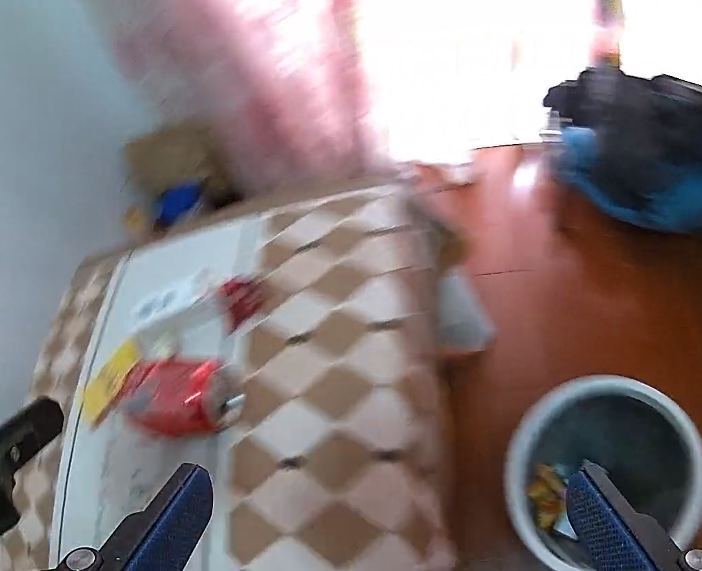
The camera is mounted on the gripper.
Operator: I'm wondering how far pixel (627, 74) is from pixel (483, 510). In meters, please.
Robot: 1.030
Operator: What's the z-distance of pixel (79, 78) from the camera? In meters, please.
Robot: 0.971
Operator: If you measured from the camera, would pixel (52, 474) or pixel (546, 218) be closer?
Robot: pixel (52, 474)
